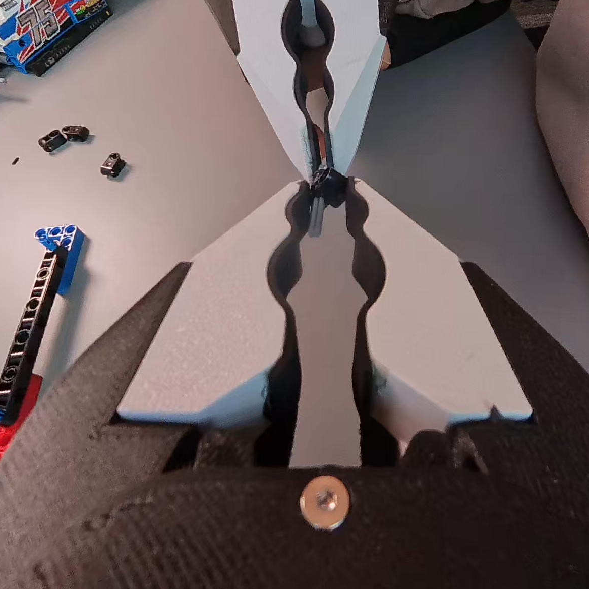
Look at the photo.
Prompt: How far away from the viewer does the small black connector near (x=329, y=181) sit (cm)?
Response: Looks like 14.0 cm.

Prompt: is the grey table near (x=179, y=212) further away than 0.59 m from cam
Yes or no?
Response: No

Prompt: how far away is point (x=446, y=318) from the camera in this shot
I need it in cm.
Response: Somewhere near 8.1 cm.

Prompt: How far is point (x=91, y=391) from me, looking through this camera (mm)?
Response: Point (x=91, y=391) sits about 74 mm away.

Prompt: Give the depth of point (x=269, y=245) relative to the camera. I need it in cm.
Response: The depth is 10.1 cm.

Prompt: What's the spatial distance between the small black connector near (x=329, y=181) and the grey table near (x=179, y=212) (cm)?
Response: ~12.9 cm

